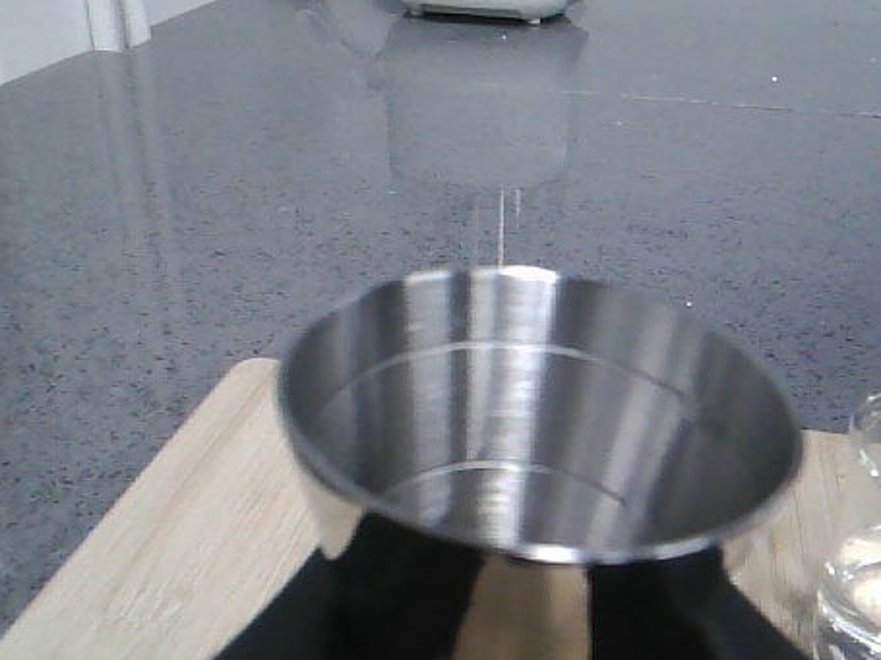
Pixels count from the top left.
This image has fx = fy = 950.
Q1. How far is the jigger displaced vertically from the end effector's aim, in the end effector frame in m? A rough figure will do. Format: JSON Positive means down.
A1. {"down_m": -0.02}

